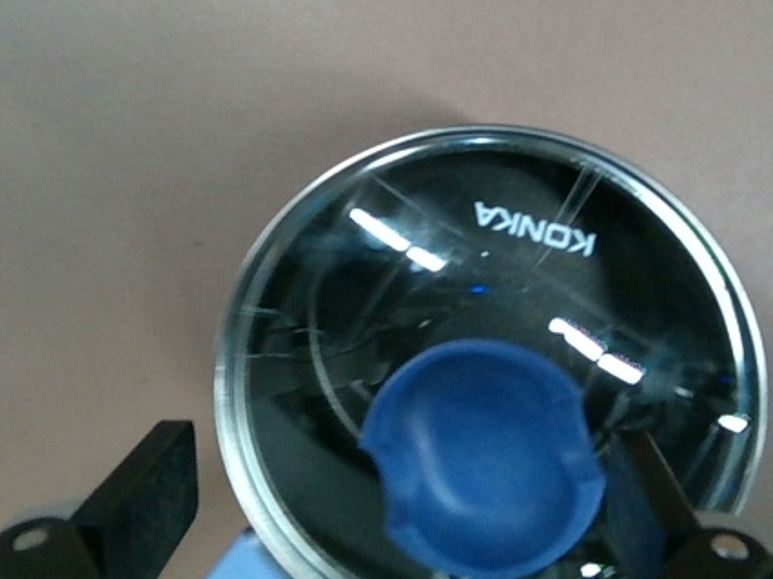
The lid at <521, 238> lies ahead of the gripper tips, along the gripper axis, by 2.2 in.
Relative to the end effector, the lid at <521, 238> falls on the right.
